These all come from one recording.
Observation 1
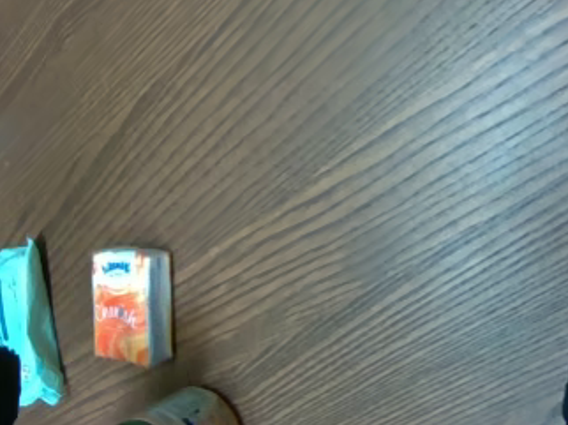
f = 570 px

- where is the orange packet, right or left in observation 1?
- left
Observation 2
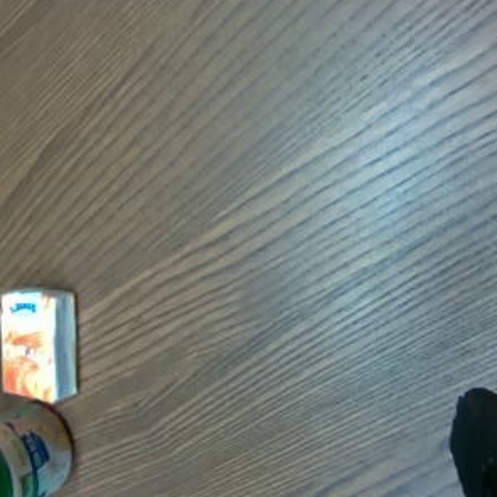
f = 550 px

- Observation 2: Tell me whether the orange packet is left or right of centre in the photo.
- left
